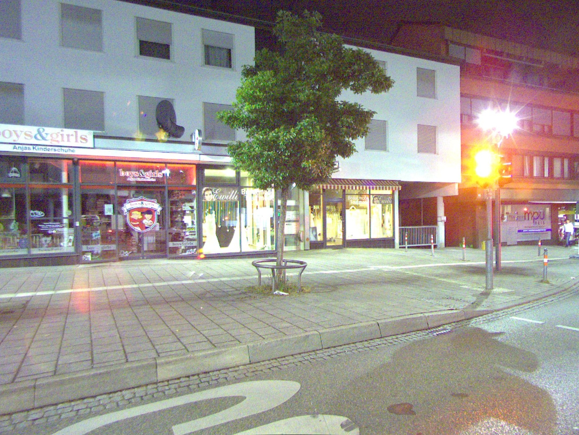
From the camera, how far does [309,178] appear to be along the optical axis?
7.50m

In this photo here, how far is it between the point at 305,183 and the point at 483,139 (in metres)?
4.53

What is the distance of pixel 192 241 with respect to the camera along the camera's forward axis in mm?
11857

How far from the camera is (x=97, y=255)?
36.1ft

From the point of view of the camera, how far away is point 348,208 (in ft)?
62.0

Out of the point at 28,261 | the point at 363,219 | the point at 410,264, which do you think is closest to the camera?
the point at 28,261

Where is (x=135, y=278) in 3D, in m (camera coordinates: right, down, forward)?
(-3.52, 1.34, 8.21)

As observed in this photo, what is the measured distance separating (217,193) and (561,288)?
10.0 m

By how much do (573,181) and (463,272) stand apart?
22.2 m

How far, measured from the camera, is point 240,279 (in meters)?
8.44

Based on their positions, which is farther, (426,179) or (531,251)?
(426,179)

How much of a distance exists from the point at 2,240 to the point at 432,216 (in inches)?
874

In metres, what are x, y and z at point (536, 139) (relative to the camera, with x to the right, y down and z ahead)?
(16.85, -5.13, 23.98)

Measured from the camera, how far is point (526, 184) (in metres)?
23.6

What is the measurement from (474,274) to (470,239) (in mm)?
12826

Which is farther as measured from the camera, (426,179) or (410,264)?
(426,179)

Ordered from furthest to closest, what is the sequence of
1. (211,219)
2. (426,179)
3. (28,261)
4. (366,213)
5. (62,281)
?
(426,179)
(366,213)
(211,219)
(28,261)
(62,281)

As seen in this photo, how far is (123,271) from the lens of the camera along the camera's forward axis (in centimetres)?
899

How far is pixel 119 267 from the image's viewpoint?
31.6ft

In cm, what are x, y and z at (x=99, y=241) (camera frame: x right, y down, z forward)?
(-684, 83, 1299)

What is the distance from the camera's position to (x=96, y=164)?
12.2 metres

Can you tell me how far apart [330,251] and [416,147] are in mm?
8274

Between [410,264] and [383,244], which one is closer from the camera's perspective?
[410,264]
